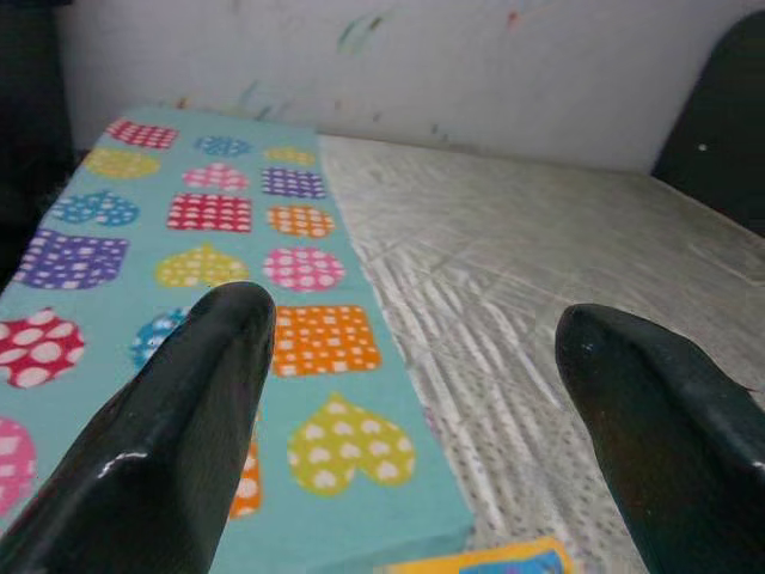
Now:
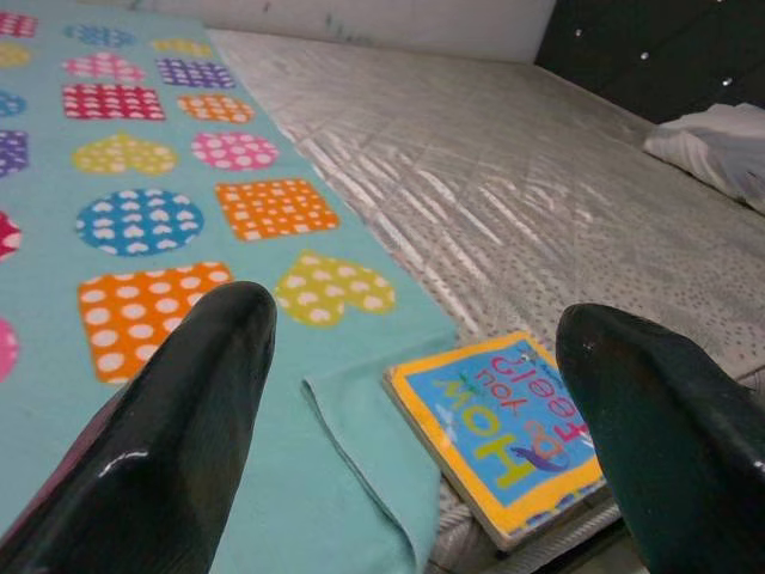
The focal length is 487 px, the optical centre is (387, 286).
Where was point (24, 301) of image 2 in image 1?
[57, 425]
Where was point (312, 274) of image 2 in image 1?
[333, 425]
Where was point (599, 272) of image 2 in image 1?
hidden
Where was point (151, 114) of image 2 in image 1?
[239, 225]
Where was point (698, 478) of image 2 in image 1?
on the gripper
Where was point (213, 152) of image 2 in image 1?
[282, 269]
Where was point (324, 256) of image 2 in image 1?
[352, 404]
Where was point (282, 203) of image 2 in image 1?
[329, 334]
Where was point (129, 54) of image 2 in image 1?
[241, 163]
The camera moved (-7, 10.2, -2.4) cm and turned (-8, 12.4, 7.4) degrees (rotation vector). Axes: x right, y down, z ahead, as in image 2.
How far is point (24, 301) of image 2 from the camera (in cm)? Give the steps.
In image 1: (57, 425)
Lens distortion: small
Without the rotation = (57, 425) rotated by (8, -12.4, -7.4) degrees = (-86, 427)
Shift in y = 427 − 301 = 126 px
Pixels from centre = 427 − 286 = 141 px
Depth = (focal length × move down − pixels from centre × move ahead) ÷ shift = (487 × 10.2 − 141 × (-2.4)) ÷ 126 = (4967.4 − (-338.4)) ÷ 126 = 5305.8 ÷ 126 = 42.1 cm
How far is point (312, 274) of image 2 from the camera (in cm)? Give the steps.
In image 1: (333, 425)
Lens distortion: small
Without the rotation = (333, 425) rotated by (8, -12.4, -7.4) degrees = (240, 371)
Shift in y = 371 − 274 = 97 px
Pixels from centre = 371 − 286 = 85 px
Depth = (focal length × move down − pixels from centre × move ahead) ÷ shift = (487 × 10.2 − 85 × (-2.4)) ÷ 97 = (4967.4 − (-204)) ÷ 97 = 5171.4 ÷ 97 = 53.3 cm
